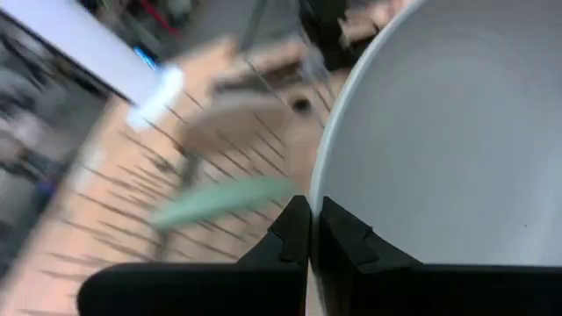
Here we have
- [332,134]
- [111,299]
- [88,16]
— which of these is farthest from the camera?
[88,16]

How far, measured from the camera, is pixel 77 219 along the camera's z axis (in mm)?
913

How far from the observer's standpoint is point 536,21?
0.128 meters

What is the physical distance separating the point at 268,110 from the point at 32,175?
2787 mm

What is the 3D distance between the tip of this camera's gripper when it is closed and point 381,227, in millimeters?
43

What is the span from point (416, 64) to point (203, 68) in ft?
3.201

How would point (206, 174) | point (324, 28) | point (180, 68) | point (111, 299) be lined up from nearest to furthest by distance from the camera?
point (111, 299) < point (324, 28) < point (206, 174) < point (180, 68)

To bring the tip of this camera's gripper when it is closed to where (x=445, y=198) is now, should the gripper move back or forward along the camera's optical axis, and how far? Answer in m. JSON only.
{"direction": "forward", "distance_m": 0.040}

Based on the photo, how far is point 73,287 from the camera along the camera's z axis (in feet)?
2.378

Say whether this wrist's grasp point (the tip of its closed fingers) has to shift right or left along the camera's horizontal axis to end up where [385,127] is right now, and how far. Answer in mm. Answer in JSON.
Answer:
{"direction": "right", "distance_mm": 35}

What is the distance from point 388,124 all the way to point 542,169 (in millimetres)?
112

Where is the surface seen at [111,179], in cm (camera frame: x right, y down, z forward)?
(-56.8, 6.2, 92.8)

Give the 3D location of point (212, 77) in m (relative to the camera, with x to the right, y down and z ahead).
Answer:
(-0.229, -0.268, 0.916)

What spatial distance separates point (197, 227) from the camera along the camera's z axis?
57.7 centimetres

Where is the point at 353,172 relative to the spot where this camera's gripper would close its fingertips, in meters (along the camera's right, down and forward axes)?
(0.019, -0.014, 0.010)

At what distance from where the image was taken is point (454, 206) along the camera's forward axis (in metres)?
0.152

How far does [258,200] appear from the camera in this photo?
0.977 ft

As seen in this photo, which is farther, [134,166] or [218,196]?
[134,166]

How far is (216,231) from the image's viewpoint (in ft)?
1.776

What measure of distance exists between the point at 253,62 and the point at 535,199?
73.8 centimetres

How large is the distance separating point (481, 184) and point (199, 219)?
242 millimetres

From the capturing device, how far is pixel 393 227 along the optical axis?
136 mm

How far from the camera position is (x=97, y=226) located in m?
0.820

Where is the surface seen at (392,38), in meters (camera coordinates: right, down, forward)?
(0.043, -0.048, 0.111)

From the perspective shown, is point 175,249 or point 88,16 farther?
point 88,16

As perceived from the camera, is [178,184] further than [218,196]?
Yes

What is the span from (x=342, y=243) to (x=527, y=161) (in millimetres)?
158
